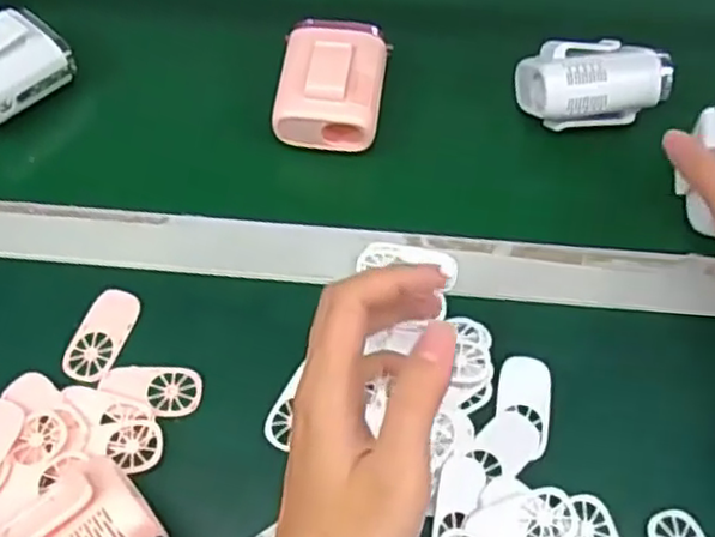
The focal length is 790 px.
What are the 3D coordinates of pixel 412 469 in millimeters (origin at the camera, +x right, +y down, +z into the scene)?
(21, 77, 307)

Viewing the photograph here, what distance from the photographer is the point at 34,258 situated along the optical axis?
1.647 ft

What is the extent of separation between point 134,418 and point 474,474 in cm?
18.8

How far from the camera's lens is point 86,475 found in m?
0.38

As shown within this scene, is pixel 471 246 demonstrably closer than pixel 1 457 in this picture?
No

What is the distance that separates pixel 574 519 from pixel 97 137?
1.395 feet

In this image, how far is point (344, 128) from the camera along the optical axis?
1.689ft

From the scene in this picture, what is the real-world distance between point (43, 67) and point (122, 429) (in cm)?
25.7

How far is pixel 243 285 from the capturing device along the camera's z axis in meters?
0.48

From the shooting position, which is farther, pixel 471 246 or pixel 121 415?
pixel 471 246

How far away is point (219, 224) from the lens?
0.50 meters

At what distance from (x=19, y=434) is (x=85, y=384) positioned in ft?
0.14

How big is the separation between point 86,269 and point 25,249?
42 millimetres

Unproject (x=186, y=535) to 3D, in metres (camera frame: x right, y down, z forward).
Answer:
(-0.088, 0.137, 0.412)

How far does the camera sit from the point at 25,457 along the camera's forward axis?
0.43m

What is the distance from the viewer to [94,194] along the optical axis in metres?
0.61

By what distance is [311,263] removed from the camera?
1.614ft

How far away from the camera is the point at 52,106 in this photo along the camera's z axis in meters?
0.58

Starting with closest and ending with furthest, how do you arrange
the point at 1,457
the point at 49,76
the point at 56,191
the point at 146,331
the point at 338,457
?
the point at 338,457, the point at 1,457, the point at 146,331, the point at 49,76, the point at 56,191

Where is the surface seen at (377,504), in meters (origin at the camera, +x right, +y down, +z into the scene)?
(0.008, 0.091, 0.309)

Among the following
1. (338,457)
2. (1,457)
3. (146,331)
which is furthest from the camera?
(146,331)

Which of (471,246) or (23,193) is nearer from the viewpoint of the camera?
(471,246)

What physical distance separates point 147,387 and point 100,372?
0.03 m
